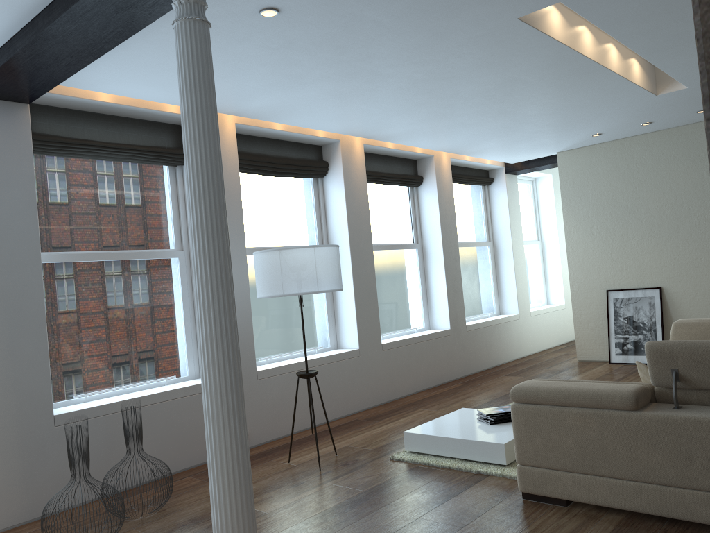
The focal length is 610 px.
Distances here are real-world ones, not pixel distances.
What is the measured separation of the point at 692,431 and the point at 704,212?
17.8 ft

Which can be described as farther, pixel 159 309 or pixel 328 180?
pixel 328 180

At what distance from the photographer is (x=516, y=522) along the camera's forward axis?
344cm

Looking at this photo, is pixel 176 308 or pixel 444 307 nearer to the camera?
pixel 176 308

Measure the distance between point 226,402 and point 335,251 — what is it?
7.93ft

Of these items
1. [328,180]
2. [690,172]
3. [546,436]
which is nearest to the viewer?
[546,436]

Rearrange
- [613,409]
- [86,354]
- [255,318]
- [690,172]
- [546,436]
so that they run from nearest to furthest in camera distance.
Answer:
[613,409]
[546,436]
[86,354]
[255,318]
[690,172]

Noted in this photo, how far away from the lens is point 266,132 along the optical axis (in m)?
6.19

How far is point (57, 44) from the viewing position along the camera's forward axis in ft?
11.3

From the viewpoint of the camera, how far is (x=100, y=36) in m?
3.39

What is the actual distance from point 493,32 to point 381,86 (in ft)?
3.87

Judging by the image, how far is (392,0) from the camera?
3.50m

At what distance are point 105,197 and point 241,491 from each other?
339cm

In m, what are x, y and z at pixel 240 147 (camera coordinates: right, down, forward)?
(-1.14, -1.19, 6.15)

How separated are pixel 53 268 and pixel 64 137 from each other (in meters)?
1.04

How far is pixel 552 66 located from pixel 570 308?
23.0ft

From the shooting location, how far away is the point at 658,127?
771 centimetres

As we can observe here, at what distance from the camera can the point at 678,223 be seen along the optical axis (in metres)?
7.81

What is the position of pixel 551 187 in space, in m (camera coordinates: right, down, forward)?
(3.53, -1.41, 11.03)

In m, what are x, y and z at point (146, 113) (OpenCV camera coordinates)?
(-1.76, -1.29, 5.20)

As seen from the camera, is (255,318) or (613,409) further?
(255,318)

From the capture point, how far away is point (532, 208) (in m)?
11.2

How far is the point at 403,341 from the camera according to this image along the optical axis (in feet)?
24.2
